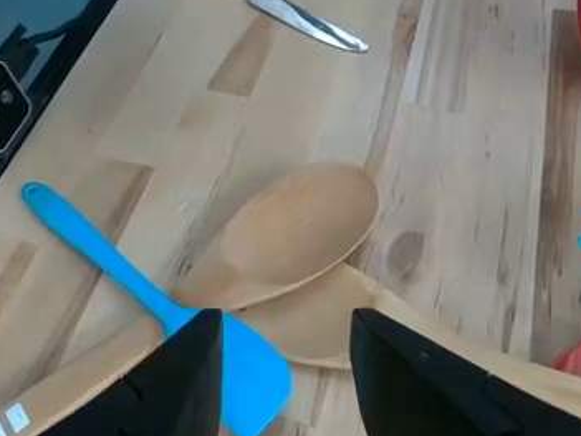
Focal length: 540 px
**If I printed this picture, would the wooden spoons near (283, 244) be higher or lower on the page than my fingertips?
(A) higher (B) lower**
(A)

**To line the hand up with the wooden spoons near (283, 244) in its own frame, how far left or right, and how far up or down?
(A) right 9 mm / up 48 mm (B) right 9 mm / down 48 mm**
(B)

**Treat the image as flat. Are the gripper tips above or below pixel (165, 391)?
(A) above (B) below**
(A)

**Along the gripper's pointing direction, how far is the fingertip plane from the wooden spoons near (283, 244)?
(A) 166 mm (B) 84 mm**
(A)

